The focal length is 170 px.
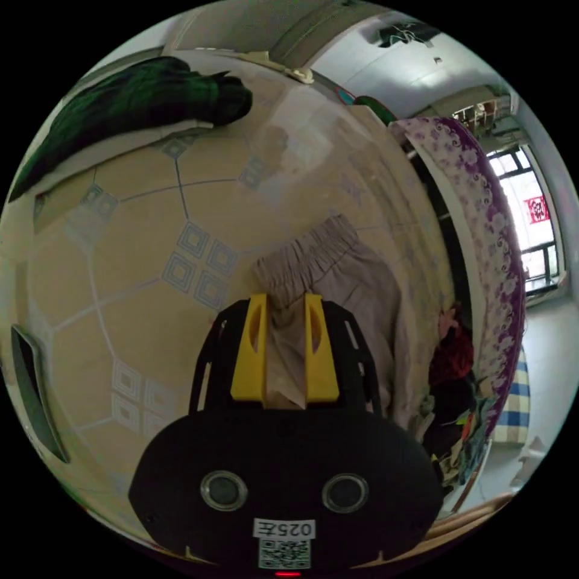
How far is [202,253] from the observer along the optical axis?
0.150 m

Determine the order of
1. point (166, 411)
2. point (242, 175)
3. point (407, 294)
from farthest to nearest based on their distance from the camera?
point (407, 294)
point (242, 175)
point (166, 411)

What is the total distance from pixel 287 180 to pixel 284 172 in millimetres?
18

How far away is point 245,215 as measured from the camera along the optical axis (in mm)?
178

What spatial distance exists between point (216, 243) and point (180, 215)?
51 mm

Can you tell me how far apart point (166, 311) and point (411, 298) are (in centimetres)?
53.6

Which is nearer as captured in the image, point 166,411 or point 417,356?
point 166,411

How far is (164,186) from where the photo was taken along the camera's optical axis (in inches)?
5.05

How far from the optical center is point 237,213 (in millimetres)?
174

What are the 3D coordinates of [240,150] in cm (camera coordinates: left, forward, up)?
(7.5, 18.1, 20.8)

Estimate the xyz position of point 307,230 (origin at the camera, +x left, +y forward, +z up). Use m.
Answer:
(-0.019, 0.226, 0.091)

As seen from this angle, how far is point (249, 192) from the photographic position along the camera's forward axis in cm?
18.4

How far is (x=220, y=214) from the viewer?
0.533ft

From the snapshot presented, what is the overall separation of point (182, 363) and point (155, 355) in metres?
0.027

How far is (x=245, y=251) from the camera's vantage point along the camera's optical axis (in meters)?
0.174

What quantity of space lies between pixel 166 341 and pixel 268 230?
16.1 cm

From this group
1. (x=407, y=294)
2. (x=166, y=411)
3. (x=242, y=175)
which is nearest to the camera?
(x=166, y=411)

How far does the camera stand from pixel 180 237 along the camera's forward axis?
13.8cm

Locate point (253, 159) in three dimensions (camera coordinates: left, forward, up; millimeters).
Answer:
(57, 191, 195)

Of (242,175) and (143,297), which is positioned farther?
(242,175)

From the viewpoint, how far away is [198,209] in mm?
149

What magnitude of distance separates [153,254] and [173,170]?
106 mm
